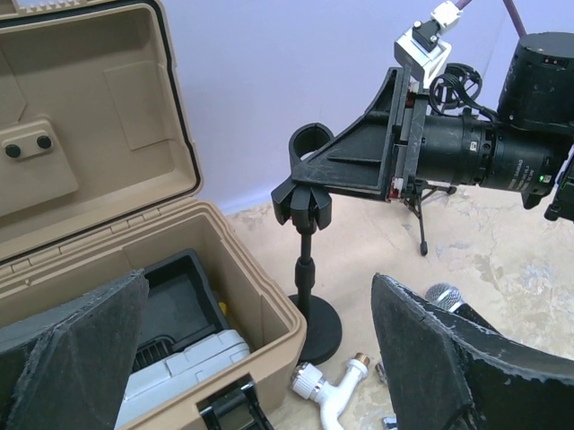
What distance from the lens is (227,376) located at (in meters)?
0.323

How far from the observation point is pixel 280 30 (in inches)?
23.09

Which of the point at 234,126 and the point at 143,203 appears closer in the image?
the point at 143,203

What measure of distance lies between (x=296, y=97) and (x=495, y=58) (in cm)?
48.7

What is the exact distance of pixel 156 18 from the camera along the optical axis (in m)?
0.372

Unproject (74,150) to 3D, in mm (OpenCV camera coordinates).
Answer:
(-236, -71, 421)

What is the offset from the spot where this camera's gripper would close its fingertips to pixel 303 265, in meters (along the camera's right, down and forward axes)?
(0.029, 0.032, 0.293)

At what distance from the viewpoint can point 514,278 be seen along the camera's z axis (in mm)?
613

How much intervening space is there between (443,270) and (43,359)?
629 mm

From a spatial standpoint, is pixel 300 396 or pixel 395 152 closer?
pixel 395 152

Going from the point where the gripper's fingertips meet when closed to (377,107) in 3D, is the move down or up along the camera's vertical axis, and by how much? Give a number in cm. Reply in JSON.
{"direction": "up", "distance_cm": 11.2}

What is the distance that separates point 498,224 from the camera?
0.703 metres

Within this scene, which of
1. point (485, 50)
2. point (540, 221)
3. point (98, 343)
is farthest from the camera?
point (485, 50)

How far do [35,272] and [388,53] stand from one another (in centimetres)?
65.8

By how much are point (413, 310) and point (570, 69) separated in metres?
0.253

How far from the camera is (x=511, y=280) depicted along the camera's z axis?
609 mm

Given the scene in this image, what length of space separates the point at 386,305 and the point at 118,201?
417mm

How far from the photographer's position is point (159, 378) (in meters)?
0.344

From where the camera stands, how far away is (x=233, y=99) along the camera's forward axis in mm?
620

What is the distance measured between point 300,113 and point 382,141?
412mm

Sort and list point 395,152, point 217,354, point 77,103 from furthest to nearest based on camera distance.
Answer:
point 77,103, point 217,354, point 395,152

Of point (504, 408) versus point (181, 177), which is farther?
point (181, 177)

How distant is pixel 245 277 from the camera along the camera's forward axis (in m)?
0.423

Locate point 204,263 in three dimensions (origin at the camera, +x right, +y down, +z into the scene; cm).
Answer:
(-11.3, 6.6, 52.2)

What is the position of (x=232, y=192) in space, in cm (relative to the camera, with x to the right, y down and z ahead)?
(-10.4, -4.4, 73.6)

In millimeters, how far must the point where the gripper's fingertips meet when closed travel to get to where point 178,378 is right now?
249

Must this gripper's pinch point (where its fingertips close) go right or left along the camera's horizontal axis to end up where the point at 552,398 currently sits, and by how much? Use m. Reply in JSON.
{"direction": "right", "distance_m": 0.047}
